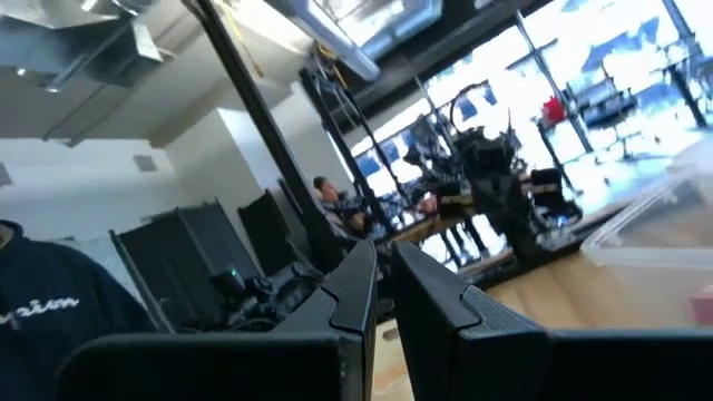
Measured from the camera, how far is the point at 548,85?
4.17 m

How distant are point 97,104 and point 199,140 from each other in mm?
1087

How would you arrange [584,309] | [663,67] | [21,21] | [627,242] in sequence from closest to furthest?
[627,242], [584,309], [21,21], [663,67]

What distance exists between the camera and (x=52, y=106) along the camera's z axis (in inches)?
130.47

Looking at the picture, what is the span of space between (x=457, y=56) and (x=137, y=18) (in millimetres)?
3463

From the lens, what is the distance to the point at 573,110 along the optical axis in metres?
4.05

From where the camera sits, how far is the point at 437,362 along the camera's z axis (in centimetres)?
6.8

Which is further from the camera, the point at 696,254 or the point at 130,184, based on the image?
the point at 130,184

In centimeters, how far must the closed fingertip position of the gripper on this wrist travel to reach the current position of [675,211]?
38.9

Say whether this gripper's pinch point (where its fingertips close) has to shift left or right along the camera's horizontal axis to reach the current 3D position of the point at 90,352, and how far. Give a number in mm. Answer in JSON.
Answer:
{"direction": "left", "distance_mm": 36}

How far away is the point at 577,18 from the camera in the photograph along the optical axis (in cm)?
401.2

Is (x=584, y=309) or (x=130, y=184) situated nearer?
(x=584, y=309)

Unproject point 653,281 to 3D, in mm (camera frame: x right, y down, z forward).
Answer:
(253, 68, 303)

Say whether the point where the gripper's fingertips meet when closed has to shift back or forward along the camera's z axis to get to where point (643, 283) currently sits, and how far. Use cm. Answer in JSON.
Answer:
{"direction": "forward", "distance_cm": 20.2}

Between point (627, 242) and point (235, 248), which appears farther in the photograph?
point (235, 248)

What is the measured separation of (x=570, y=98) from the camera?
13.290ft

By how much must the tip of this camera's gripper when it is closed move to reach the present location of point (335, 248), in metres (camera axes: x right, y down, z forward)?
(-0.051, 0.087, 0.685)

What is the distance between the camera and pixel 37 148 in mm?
3514

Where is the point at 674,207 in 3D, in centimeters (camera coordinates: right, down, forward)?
(31.5, 0.7, 35.2)

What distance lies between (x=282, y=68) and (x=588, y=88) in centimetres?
350.5

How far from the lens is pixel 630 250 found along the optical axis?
0.931ft

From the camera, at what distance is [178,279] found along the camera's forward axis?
115.08 inches

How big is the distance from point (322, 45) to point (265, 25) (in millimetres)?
608

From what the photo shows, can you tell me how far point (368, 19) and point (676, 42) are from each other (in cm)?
319.4

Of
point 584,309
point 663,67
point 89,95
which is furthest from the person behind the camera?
point 663,67

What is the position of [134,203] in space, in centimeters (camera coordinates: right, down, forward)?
(-236.2, 2.7, 387.0)

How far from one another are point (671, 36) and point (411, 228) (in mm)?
3913
